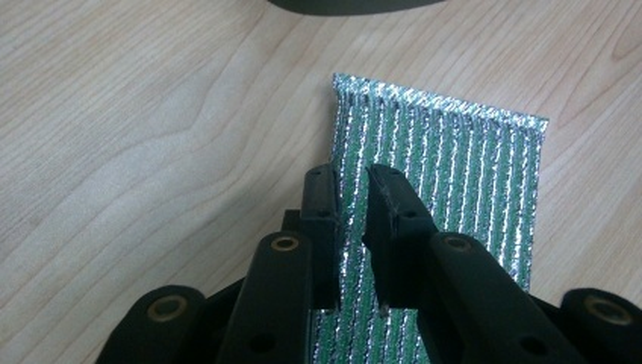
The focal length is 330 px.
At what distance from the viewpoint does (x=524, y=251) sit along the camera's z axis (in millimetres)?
131

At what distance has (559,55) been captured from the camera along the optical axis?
15.9 cm

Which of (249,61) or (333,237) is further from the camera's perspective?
(249,61)

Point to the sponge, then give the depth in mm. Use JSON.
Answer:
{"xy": [447, 182], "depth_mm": 132}

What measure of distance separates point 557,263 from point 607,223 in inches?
1.27

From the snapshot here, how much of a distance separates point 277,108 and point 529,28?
0.422 ft

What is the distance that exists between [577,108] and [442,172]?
8.4 cm

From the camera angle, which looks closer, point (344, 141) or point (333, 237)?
point (333, 237)

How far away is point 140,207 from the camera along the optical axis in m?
0.128

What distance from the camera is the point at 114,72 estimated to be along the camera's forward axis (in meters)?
0.133

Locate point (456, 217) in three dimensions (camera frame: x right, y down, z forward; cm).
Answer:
(5.4, 1.4, 13.0)

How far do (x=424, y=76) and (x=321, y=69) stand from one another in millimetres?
47

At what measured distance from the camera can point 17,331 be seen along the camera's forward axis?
118 mm

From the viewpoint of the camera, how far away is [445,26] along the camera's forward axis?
15.3cm

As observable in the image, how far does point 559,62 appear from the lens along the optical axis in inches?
6.23

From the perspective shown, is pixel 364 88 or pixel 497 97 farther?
pixel 497 97

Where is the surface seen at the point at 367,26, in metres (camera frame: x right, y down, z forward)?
(0.021, -0.070, 0.148)

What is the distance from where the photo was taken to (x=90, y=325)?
121 millimetres
